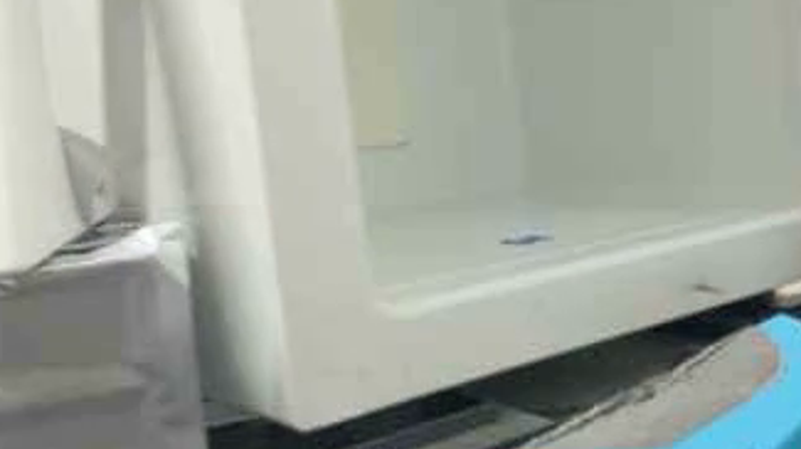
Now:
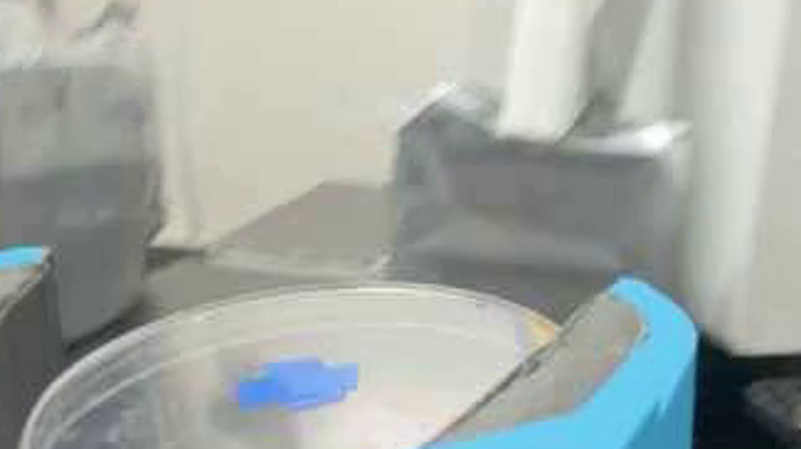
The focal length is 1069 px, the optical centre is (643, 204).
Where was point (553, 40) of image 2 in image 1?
out of view
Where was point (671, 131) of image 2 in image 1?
[157, 233]
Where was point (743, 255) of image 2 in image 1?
[279, 333]
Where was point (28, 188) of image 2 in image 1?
out of view
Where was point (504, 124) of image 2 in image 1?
out of view
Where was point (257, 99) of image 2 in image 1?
out of view
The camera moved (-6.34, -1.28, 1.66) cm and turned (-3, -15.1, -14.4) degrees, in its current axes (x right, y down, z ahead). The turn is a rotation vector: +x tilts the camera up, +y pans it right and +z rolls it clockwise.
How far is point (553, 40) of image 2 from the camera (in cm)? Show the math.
Same point in image 1: out of view, so can't triangulate
Estimated depth ≈ 34.1 cm
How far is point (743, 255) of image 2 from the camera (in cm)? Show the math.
Same point in image 1: (279, 333)
Lens distortion: small
Corrected for the turn = (279, 333) rotated by (3, 15.1, 14.4) degrees = (559, 216)
Parallax in x = 559 - 743 = -184 px
Pixels from centre = 559 - 643 = -84 px
Depth = (focal length × move right - pixels from centre × move ahead) / parallax = (1069 × (-6.34) - (-84) × 1.66) / (-184) = (-6777.46 - (-139.44)) / (-184) = -6638.02 / (-184) = 36.1 cm
